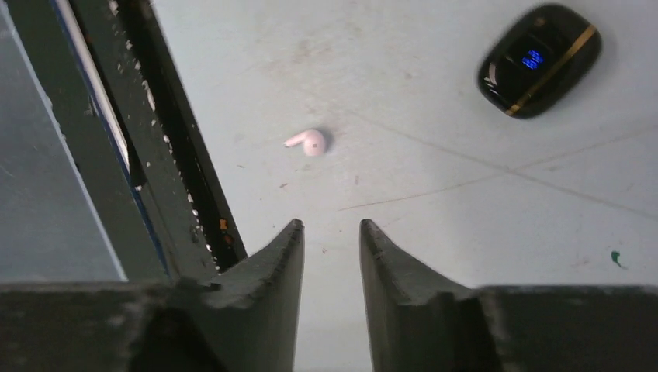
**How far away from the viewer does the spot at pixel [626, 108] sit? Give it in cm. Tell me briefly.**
The depth of the spot at pixel [626, 108] is 17 centimeters.

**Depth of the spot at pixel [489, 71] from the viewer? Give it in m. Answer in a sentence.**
Seen from the camera, the spot at pixel [489, 71] lies at a depth of 0.18 meters.

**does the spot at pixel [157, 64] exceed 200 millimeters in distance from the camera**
yes

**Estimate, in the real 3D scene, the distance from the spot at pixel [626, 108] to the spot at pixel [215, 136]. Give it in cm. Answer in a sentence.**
The straight-line distance between the spot at pixel [626, 108] and the spot at pixel [215, 136] is 26 centimeters.

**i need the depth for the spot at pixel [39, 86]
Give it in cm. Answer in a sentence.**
In this image, the depth of the spot at pixel [39, 86] is roughly 31 centimeters.

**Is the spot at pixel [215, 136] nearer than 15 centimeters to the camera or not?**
no

